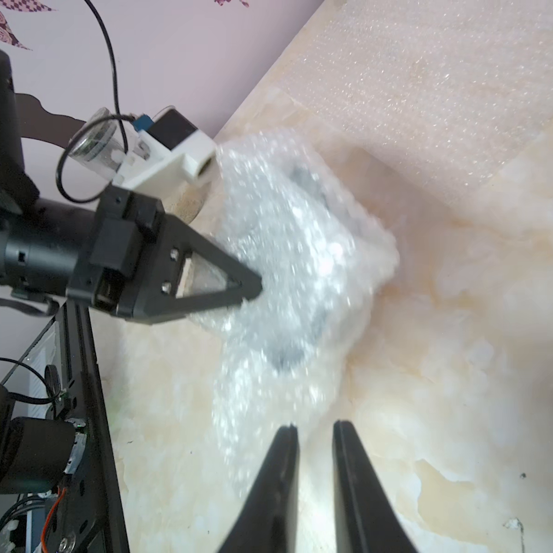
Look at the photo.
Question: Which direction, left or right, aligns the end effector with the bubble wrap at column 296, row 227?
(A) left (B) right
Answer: A

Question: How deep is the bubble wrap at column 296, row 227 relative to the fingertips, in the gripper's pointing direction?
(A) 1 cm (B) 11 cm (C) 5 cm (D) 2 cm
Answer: B

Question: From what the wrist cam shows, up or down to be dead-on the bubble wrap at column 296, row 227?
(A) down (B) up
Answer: B

